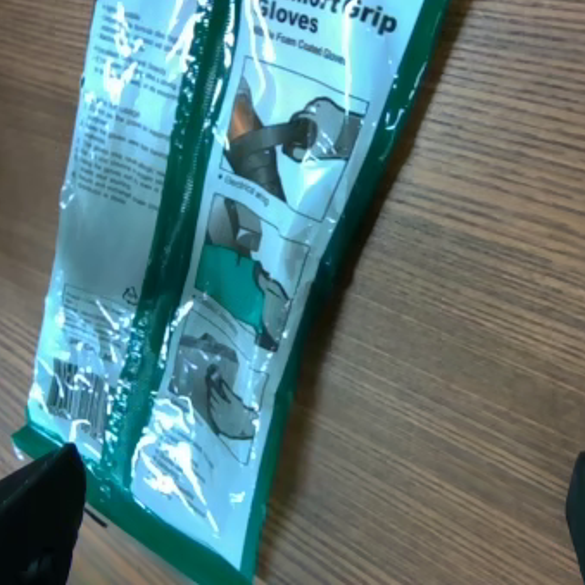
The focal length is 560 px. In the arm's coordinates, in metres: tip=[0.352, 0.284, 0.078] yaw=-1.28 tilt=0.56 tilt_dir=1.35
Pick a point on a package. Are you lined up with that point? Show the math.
Package: pixel (302, 40)
Spot straight below the gripper: (465, 347)
Offset right in the image ≈ -0.049 m
Offset up in the image ≈ 0.092 m
Image right, in the arm's axes = (cos(yaw), sin(yaw)) = (cos(-1.28), sin(-1.28)) = (0.287, -0.958)
Image up, in the arm's axes = (-sin(yaw), cos(yaw)) = (0.958, 0.287)
Move = offset right × image right + offset up × image up = -0.049 × (0.287, -0.958) + 0.092 × (0.958, 0.287) = (0.074, 0.073) m
Target = tip + move = (0.352, 0.284) + (0.074, 0.073) = (0.426, 0.357) m
Distance to move = √(0.074² + 0.073²) = 0.104 m
Lined up (within 0.02 m)? 0.104 ≥ 0.02, so no
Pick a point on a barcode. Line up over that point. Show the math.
Barcode: pixel (76, 394)
Spot straight below the gripper: (465, 347)
Offset right in the image ≈ -0.170 m
Offset up in the image ≈ -0.044 m
Image right, in the arm's axes = (cos(yaw), sin(yaw)) = (cos(-1.28), sin(-1.28)) = (0.287, -0.958)
Image up, in the arm's axes = (-sin(yaw), cos(yaw)) = (0.958, 0.287)
Move = offset right × image right + offset up × image up = -0.170 × (0.287, -0.958) + (-0.044) × (0.958, 0.287) = (-0.091, 0.150) m
Target = tip + move = (0.352, 0.284) + (-0.091, 0.150) = (0.261, 0.434) m
Distance to move = √((-0.091)² + 0.150²) = 0.175 m
Lined up to begin with (within 0.02 m)? 0.175 ≥ 0.02, so no
